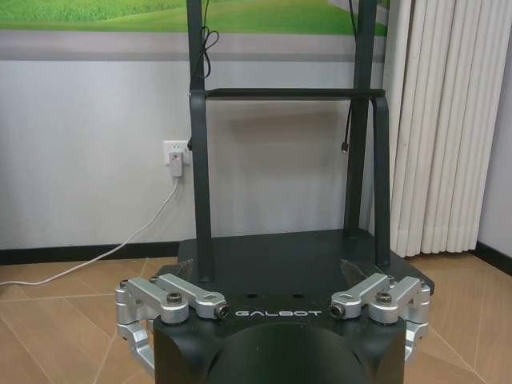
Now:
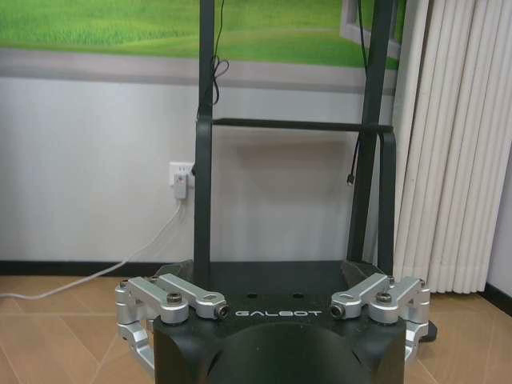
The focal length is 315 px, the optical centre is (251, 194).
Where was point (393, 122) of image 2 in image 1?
[383, 88]
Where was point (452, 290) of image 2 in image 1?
[445, 249]
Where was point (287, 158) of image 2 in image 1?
[281, 131]
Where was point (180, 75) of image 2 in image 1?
[168, 50]
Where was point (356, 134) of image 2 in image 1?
[348, 102]
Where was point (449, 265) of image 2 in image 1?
[442, 226]
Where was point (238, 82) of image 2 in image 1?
[228, 55]
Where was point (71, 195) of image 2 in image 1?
[66, 179]
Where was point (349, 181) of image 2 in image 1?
[343, 148]
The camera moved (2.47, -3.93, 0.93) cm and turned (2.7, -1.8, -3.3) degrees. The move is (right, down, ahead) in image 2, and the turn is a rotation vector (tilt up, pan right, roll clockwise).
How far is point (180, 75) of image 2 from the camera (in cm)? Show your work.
Match in image 1: (168, 50)
Lens distortion: small
Without the rotation = (168, 50) rotated by (-2.7, 1.8, 3.3) degrees = (188, 64)
Parallax in y = 64 − 75 = -11 px
Pixels from centre = 64 − 194 = -130 px
Depth = (focal length × move down − pixels from centre × move ahead) / parallax = (315 × (-3.93) − (-130) × 0.93) / (-11) = (-1237.95 − (-120.9)) / (-11) = -1117.05 / (-11) = 101.5 cm
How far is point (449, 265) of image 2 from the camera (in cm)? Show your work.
Match in image 1: (442, 226)
Lens distortion: small
Without the rotation = (442, 226) rotated by (-2.7, 1.8, 3.3) degrees = (455, 253)
Parallax in y = 253 − 265 = -12 px
Pixels from centre = 253 − 194 = 59 px
Depth = (focal length × move down − pixels from centre × move ahead) / parallax = (315 × (-3.93) − 59 × 0.93) / (-12) = (-1237.95 − 54.87) / (-12) = -1292.82 / (-12) = 107.7 cm
